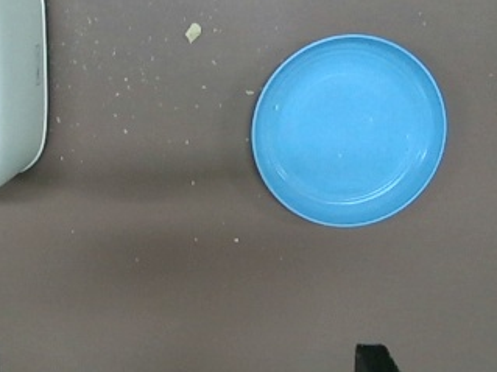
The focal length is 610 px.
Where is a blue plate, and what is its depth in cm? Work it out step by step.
Position in the image: (348, 137)
Edge pixels: (280, 200), (418, 61)
Size in pixels = √((418 − 280)² + (200 − 61)²) = 196 px
Physical size ≈ 19.8 cm
Distance = focal length × physical size ÷ size in pixels = 610 × 19.8 ÷ 196 = 61.6 cm
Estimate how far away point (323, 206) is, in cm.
63.8
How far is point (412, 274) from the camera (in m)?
0.665
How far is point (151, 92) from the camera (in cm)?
62.2
